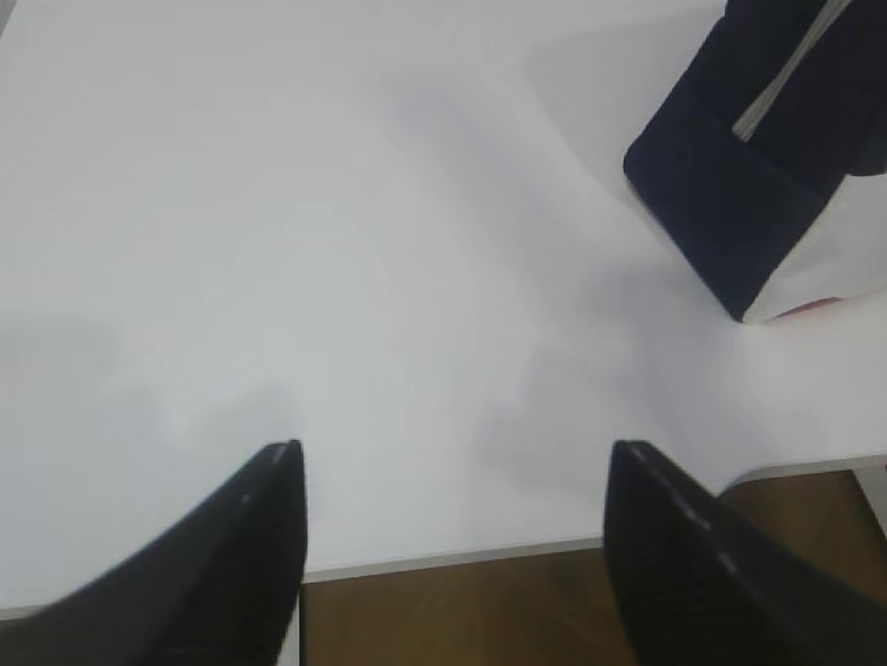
Where's the lunch bag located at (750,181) relative to the claw, left or right?
Answer:
Pretty sure it's right.
In the approach direction, what's the distance between the fingertips and the lunch bag?
Answer:
Around 266 mm to go.
